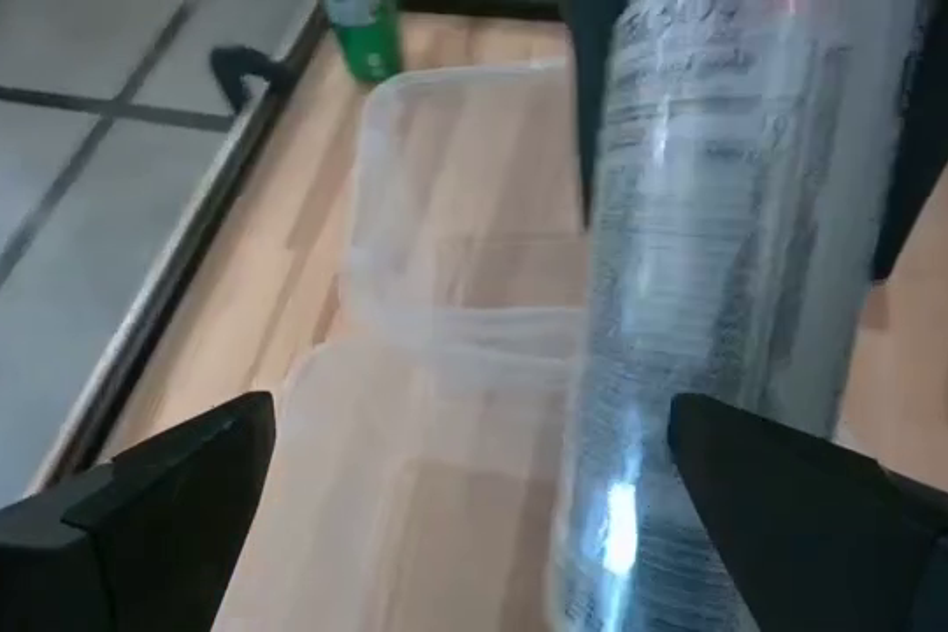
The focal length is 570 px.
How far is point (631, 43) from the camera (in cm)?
11.5
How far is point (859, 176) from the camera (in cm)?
10.1
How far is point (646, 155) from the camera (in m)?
0.110
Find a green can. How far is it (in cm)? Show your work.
Location: (364, 41)
Edge pixels: (339, 42), (399, 36)
Span in the image = sqrt((399 - 339)^2 + (42 - 36)^2) = 60 px
Real span ≈ 5.8 cm
Depth = focal length * real span / span in the image = 570 * 5.8 / 60 = 55.1 cm
